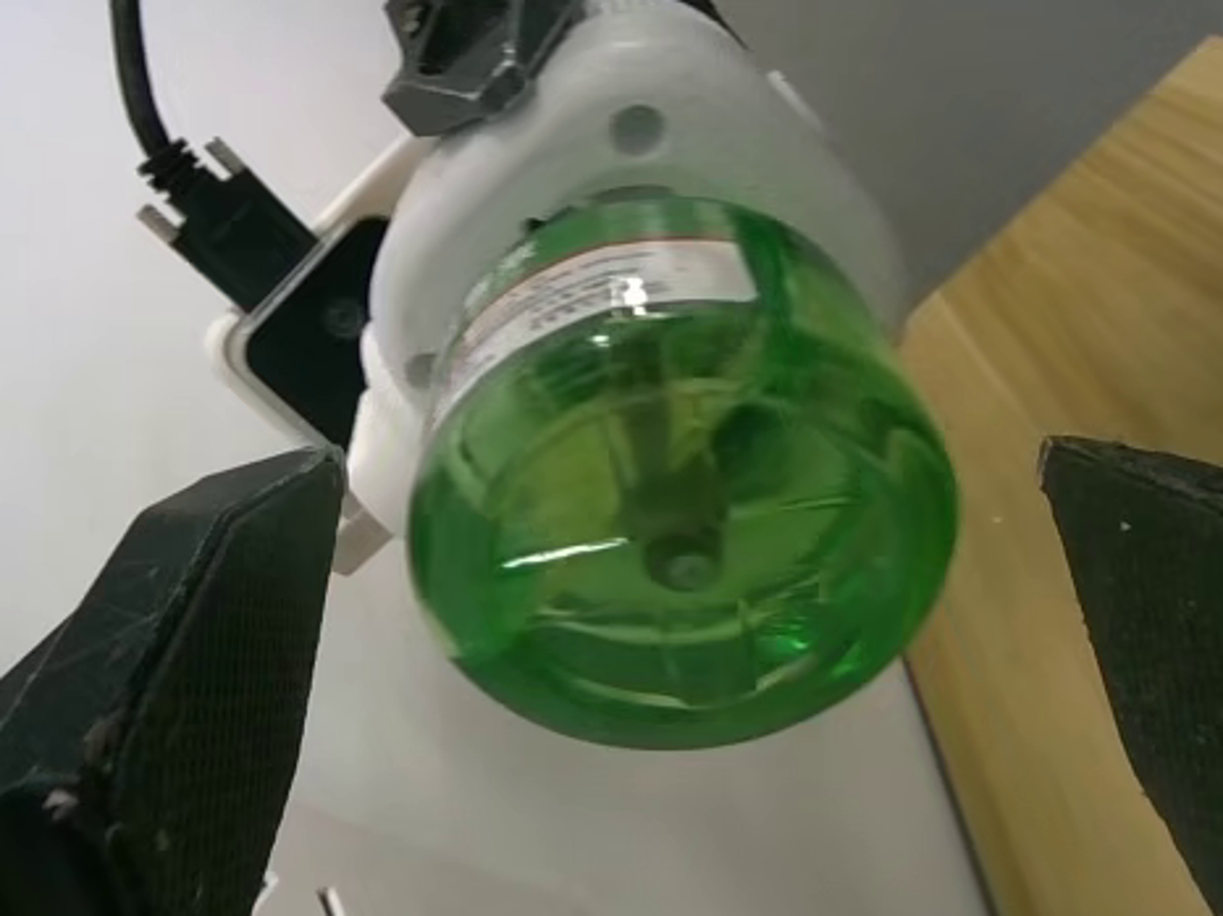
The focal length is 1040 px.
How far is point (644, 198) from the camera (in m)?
0.119
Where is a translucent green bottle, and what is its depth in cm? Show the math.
Pixel: (688, 507)
Edges: (639, 747), (742, 210)
Apparent size = √((742 − 639)² + (747 − 210)²) = 547 px
True size ≈ 5.7 cm
Distance from the camera = focal length × true size ÷ apparent size = 1040 × 5.7 ÷ 547 = 10.8 cm
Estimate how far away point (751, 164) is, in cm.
12.1
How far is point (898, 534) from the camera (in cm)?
10.2
